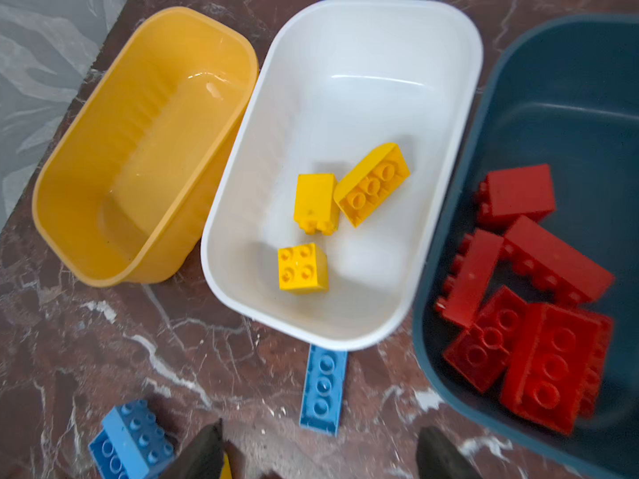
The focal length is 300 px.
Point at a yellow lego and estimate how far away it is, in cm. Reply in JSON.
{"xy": [381, 172], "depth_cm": 24.2}
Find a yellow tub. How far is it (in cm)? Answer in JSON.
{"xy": [133, 168], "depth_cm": 34.9}
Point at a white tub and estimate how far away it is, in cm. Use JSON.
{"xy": [373, 67], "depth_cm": 27.7}
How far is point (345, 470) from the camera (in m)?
0.24
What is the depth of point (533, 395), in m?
0.18
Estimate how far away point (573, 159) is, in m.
0.23
